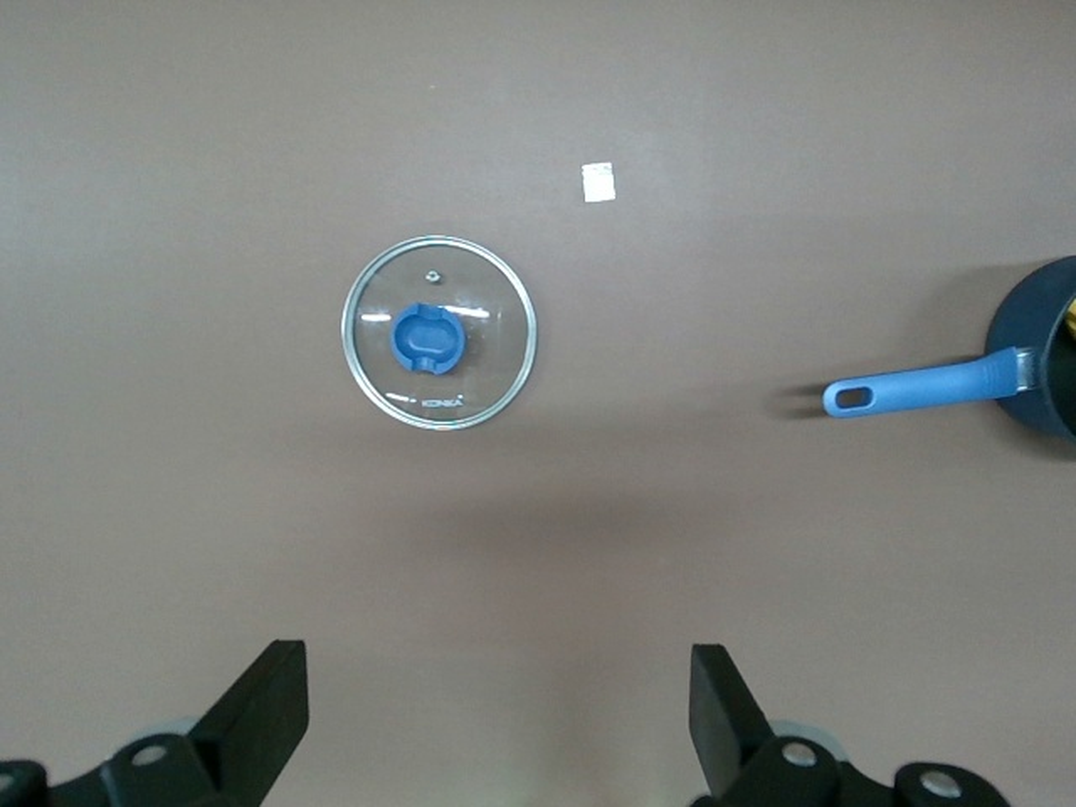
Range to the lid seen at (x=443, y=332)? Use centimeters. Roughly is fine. About 55 centimeters.
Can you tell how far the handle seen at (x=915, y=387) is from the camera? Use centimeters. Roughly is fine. About 50 centimeters.
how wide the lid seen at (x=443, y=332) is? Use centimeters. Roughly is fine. About 17 centimeters.
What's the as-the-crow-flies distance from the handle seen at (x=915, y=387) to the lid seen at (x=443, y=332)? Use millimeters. It comes to 377 millimeters.
